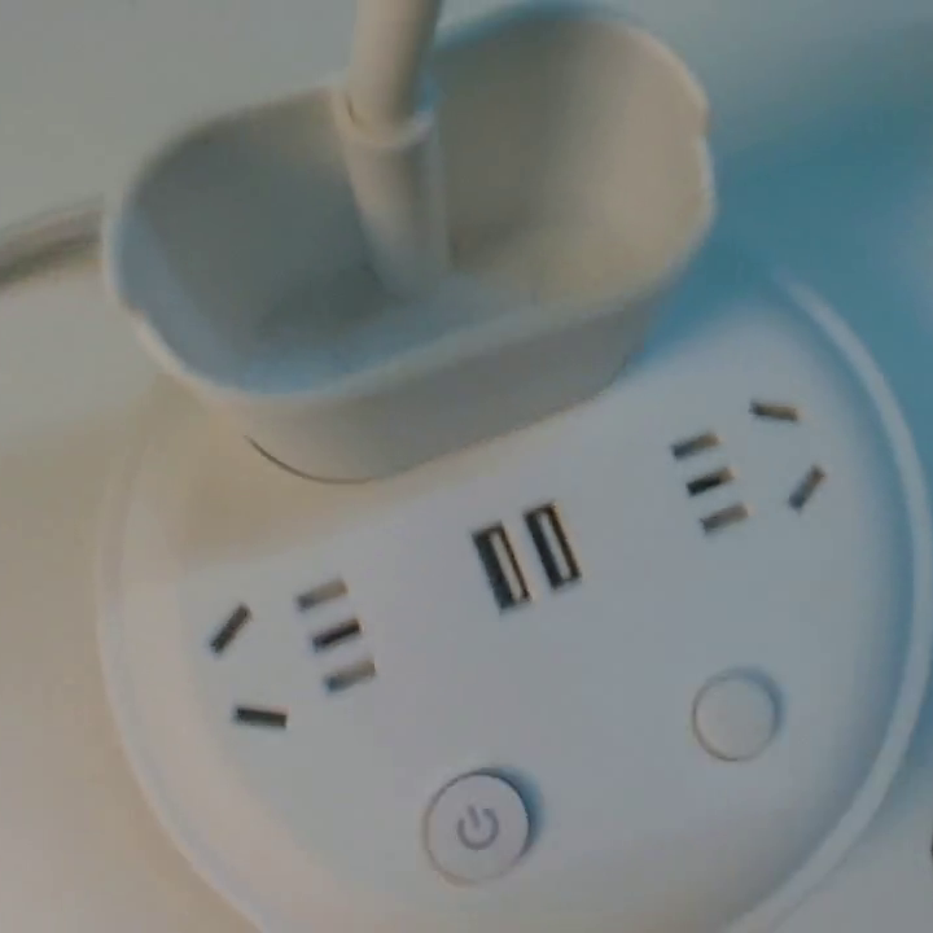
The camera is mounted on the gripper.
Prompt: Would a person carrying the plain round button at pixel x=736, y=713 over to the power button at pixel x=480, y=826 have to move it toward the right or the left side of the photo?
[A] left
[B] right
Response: [A]

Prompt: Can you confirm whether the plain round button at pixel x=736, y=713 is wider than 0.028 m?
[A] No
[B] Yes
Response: [A]

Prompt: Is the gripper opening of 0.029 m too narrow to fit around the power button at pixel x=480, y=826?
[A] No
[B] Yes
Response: [A]

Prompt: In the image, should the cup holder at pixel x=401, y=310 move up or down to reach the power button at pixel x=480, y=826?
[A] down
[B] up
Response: [A]

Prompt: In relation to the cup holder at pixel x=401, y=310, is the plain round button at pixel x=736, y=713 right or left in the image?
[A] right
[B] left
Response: [A]

